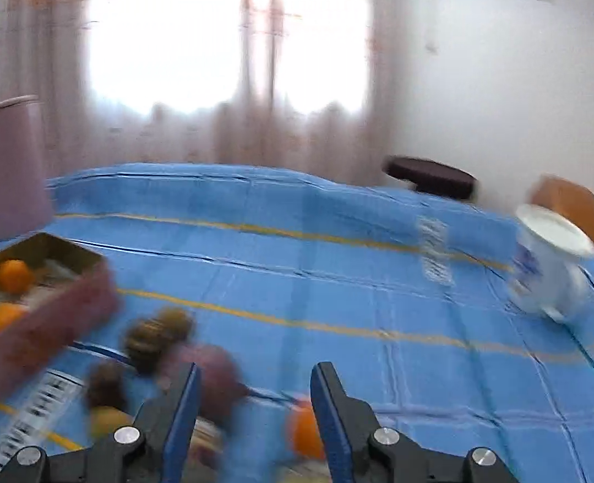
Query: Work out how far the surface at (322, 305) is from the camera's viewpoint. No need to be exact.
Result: I'd estimate 0.29m.
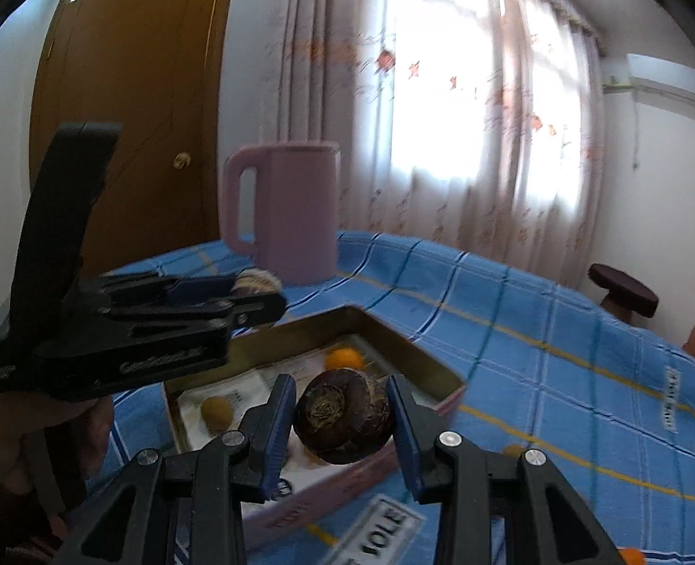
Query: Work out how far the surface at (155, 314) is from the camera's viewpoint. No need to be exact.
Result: I'd estimate 0.11m.
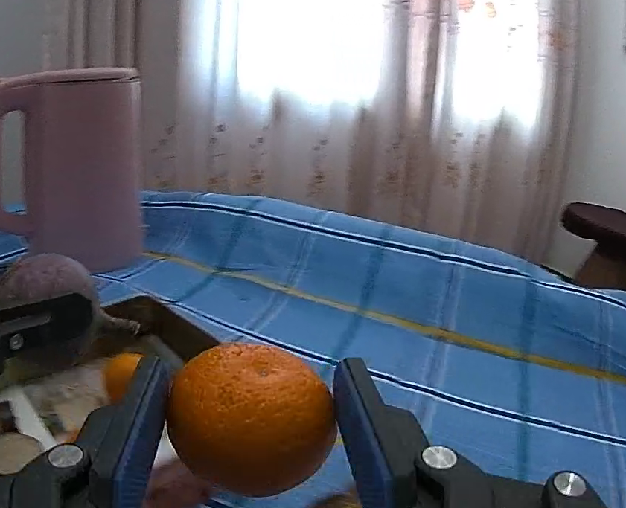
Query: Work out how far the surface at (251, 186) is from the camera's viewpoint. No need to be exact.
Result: I'd estimate 1.26m.
